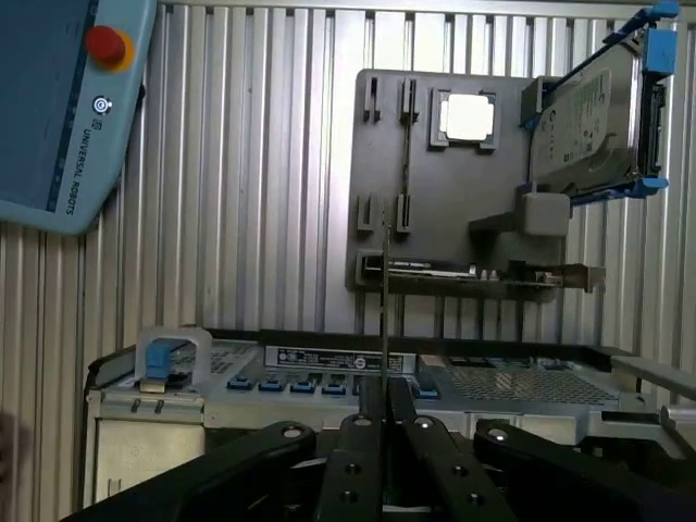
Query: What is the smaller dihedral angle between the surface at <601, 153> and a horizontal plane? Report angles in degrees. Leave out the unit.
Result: 88
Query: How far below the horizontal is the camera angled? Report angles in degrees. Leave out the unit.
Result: 89
